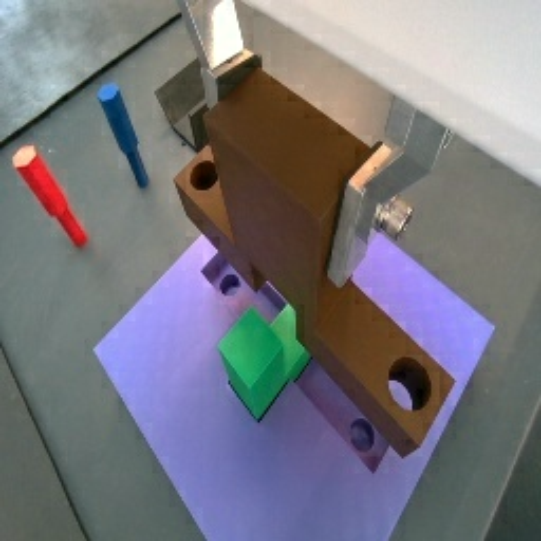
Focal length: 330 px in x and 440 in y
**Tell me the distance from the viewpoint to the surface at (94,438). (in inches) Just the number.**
11.7

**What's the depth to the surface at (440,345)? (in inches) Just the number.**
10.0

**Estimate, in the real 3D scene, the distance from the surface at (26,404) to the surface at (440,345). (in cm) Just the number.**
37.3

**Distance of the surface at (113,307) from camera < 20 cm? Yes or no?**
no

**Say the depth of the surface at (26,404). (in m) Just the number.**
0.314

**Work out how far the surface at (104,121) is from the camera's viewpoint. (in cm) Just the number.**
48.0

